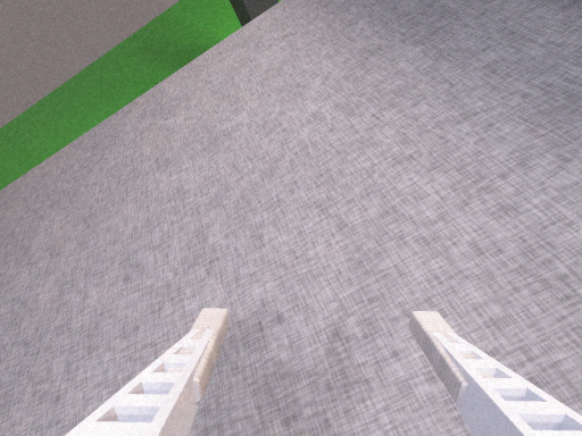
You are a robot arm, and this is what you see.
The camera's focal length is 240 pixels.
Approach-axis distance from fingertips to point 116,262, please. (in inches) 8.3 in
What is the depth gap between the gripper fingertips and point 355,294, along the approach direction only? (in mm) 95 mm
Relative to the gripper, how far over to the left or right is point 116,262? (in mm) left 248 mm
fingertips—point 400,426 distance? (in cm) 12.7 cm
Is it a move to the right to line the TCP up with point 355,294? yes
